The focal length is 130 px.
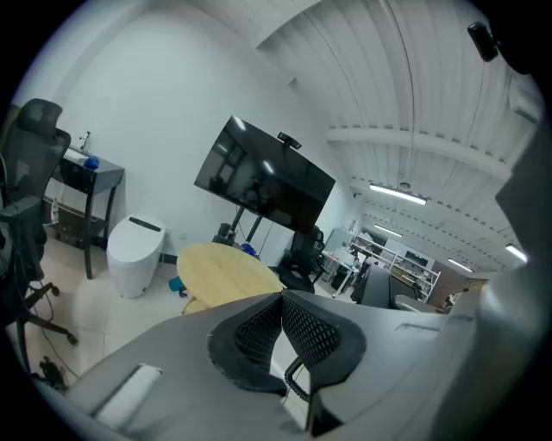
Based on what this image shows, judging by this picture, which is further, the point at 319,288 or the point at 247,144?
the point at 319,288

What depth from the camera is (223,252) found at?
0.734m

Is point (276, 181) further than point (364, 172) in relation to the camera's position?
No

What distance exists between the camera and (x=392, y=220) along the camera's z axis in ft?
11.303

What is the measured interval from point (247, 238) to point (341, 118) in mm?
2087

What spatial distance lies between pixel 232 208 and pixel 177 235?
65.5 centimetres

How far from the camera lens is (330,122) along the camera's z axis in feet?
5.484

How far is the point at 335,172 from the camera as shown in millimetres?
2381

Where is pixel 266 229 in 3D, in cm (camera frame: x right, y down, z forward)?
(-14.1, 11.8, 187.1)

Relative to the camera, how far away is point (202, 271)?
0.476 m

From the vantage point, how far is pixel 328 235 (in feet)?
10.008

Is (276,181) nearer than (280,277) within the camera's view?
Yes

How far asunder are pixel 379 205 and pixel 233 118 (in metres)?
4.365

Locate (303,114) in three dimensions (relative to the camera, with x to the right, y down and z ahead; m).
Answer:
(0.363, -1.476, 1.466)

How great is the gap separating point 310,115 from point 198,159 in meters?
1.610

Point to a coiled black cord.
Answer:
[289,377]

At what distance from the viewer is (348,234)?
284.9cm

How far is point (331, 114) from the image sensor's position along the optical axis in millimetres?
1510
